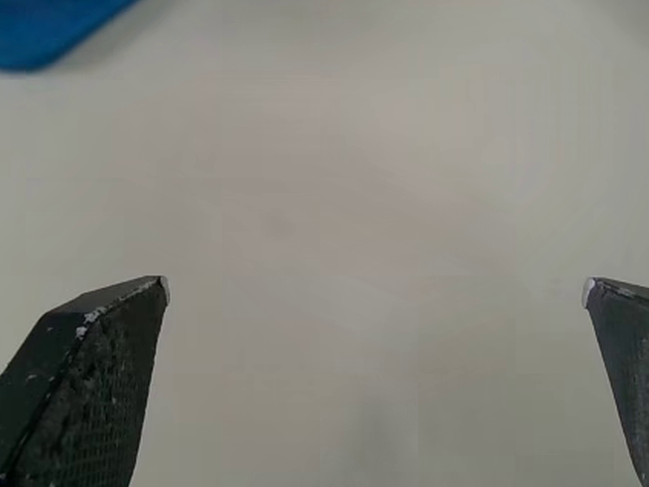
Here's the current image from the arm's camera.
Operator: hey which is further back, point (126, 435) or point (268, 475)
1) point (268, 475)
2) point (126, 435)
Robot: 1
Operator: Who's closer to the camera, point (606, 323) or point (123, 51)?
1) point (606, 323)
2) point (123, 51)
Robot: 1
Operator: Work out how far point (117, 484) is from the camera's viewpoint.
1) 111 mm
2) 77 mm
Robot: 2
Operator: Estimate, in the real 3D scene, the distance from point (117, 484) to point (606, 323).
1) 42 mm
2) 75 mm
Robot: 2
